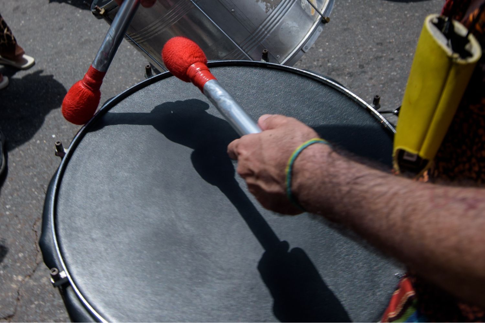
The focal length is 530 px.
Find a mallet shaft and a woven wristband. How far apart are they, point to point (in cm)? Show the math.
Mallet shaft: at (230, 109), depth ≈ 58.9 cm
Woven wristband: at (290, 168), depth ≈ 48.2 cm
Difference in the image plane ≈ 8.6 cm
Depth difference = 58.9 - 48.2 = 10.7 cm
Straight-line distance = √(difference in the image plane² + depth difference²) = √(8.6² + 10.7²) = 13.7 cm
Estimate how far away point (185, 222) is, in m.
0.651
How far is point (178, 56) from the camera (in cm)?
65.9
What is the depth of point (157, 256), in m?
0.615
